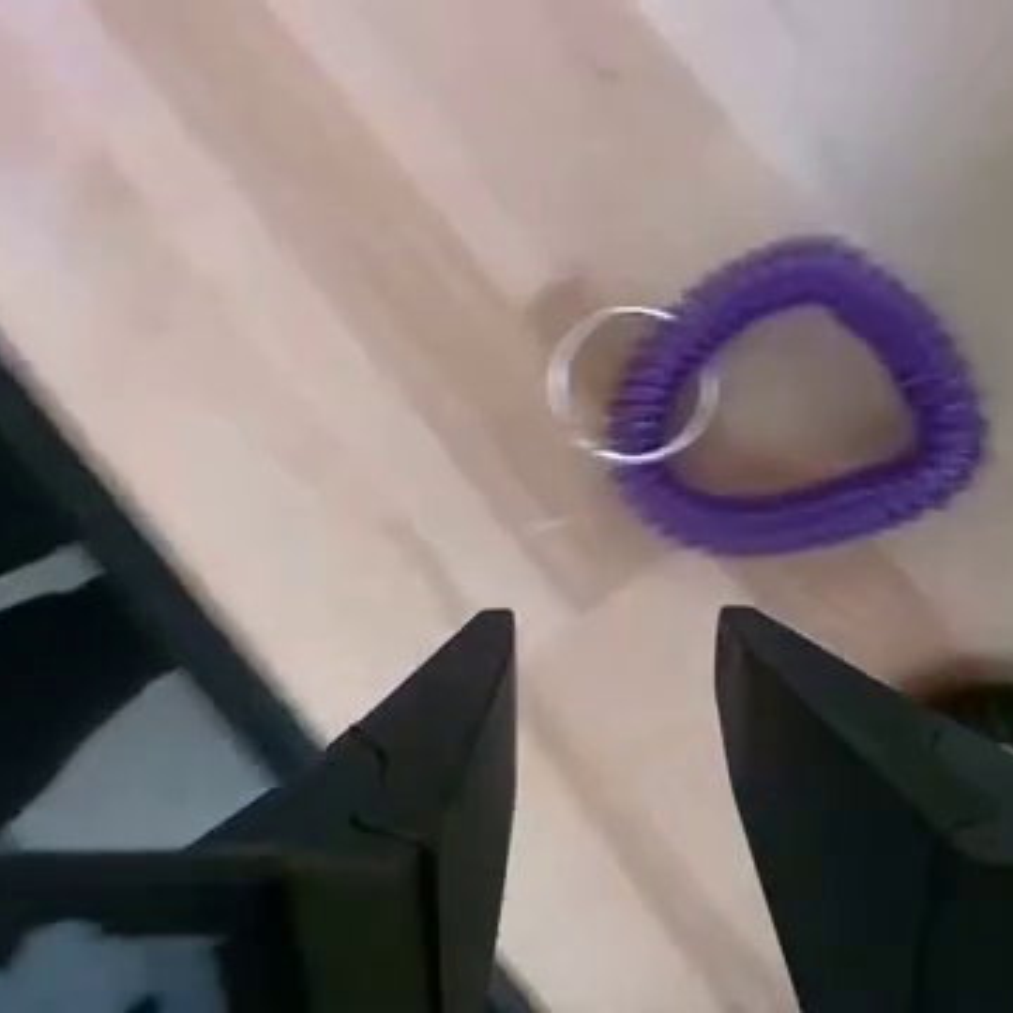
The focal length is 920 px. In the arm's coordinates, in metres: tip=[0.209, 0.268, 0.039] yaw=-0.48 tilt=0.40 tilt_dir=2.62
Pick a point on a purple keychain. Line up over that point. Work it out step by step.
Purple keychain: pixel (794, 426)
Where the gripper would land: (715, 534)
Gap right in the picture ≈ 0.010 m
Gap up in the picture ≈ 0.018 m
Picture right, in the arm's axes = (cos(yaw), sin(yaw)) = (cos(-0.48), sin(-0.48)) = (0.887, -0.462)
Picture up, in the arm's axes = (-sin(yaw), cos(yaw)) = (0.462, 0.887)
Move = gap right × picture right + gap up × picture up = 0.010 × (0.887, -0.462) + 0.018 × (0.462, 0.887) = (0.017, 0.011) m
Target = tip + move = (0.209, 0.268) + (0.017, 0.011) = (0.226, 0.279) m
Length of the move = √(0.017² + 0.011²) = 0.02025 m
Lined up before the move (within 0.02 m)? 0.02025 ≥ 0.02, so no
